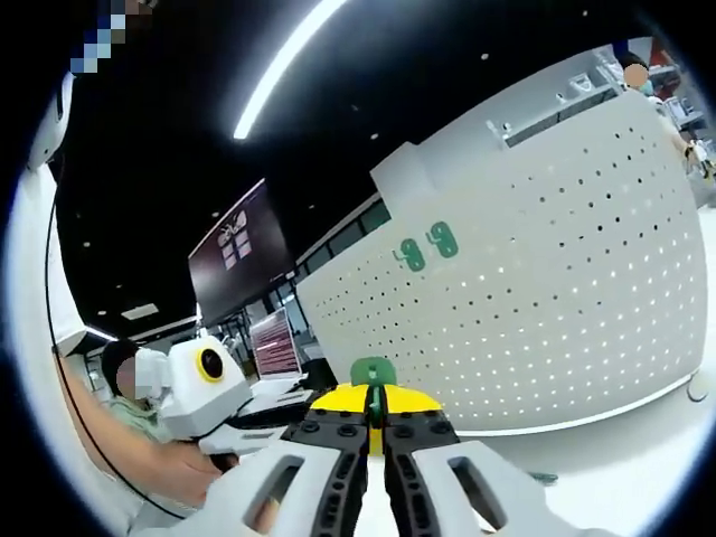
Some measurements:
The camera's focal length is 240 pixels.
Input: Report the depth value at the green hook assembly near (371, 373). Reply in plain English.
Output: I'd say 12.3cm.
Input: Could you estimate how far the plate near (537, 324) is from the camera? Reply in plain English.
Output: The camera is 22.0cm from the plate near (537, 324).
Input: Check whether the distance from the camera to the spot at pixel (429, 289) is below 20cm. Reply YES or NO.
Output: NO
Input: In this image, is the spot at pixel (524, 373) over 10cm away from the camera? Reply YES or NO.
Output: YES
Input: I'd like the distance from the camera to the spot at pixel (465, 405). Reply in plain English.
Output: Looks like 30.4cm.
Input: From where this photo was taken, how far away is the spot at pixel (464, 263)? Reply in plain English.
Output: Approximately 26.7cm.
